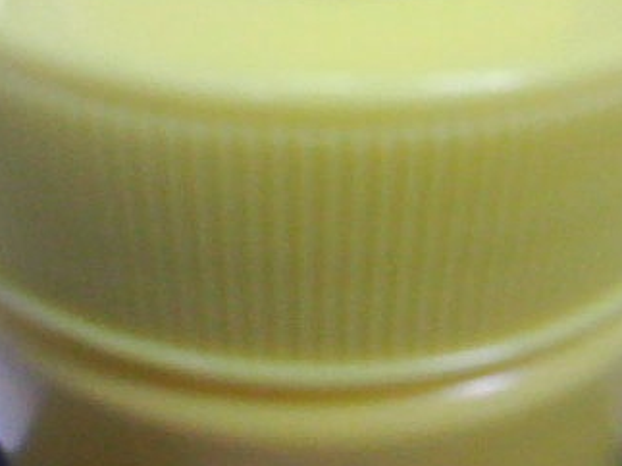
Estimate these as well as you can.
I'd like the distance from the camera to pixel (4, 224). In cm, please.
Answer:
Roughly 5.9 cm from the viewpoint.
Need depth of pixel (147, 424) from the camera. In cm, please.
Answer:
It's roughly 6.2 cm from the lens.
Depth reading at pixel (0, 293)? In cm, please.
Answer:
6.4 cm.
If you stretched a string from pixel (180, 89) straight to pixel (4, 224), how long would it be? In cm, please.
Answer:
About 1.7 cm, straight-line.
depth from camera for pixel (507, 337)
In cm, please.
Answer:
It's 6.3 cm away.
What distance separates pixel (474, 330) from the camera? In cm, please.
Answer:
6.0 cm, roughly.
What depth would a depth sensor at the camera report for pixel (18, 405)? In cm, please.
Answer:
Somewhere near 7.1 cm.
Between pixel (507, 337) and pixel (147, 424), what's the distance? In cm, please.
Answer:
Looks like 2.4 cm.
